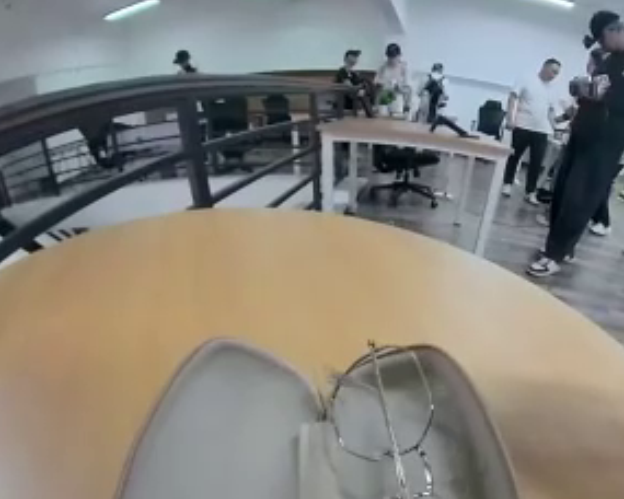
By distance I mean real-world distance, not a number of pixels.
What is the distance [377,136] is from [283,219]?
4.711 feet

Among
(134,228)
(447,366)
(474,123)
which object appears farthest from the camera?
(474,123)

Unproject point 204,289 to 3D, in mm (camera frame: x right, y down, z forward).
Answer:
(-97, 33, 311)

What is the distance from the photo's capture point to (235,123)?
390.5 cm

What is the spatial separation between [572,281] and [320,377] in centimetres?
235.8

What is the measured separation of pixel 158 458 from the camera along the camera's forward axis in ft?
0.34

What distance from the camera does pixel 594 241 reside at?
2.46 m

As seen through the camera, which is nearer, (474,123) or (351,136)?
(351,136)

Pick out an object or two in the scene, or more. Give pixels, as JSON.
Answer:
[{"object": "glasses", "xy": [382, 425]}]

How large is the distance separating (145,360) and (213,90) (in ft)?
3.70

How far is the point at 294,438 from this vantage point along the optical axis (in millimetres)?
141

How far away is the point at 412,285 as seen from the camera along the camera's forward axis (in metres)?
0.30

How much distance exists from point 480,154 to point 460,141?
12.1 cm

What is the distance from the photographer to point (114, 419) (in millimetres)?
183

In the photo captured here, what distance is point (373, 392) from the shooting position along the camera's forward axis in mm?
149

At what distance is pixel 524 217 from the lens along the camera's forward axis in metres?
2.87

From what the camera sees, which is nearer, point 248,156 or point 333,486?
point 333,486

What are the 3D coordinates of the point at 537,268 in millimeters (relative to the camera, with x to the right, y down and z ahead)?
(1448, 33, 1876)
